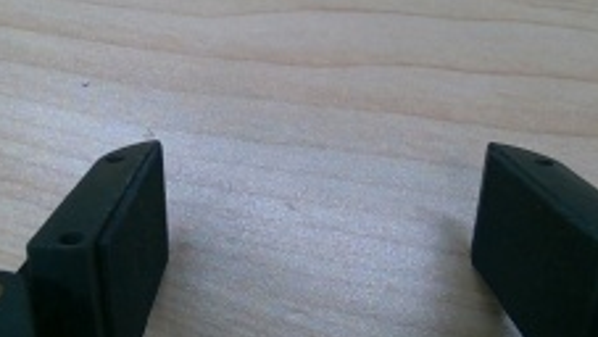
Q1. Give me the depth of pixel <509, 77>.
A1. 13.3 cm from the camera.

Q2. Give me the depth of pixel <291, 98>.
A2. 12.7 cm from the camera.

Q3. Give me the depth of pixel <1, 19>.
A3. 13.5 cm from the camera.

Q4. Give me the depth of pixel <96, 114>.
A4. 12.4 cm from the camera.

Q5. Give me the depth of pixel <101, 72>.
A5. 12.9 cm from the camera.

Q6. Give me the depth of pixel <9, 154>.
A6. 11.8 cm from the camera.

